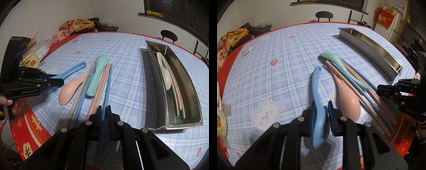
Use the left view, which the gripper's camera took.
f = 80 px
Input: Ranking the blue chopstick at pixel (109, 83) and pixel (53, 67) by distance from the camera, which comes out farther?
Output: Pixel (53, 67)
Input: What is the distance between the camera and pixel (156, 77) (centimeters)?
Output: Around 13.6 cm
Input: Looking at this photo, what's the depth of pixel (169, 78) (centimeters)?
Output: Around 14.0 cm
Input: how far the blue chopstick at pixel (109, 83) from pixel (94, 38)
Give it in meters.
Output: Around 0.367 m
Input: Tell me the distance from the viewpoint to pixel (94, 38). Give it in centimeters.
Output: Around 40.5 cm
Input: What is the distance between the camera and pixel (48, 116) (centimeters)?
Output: Around 13.4 cm
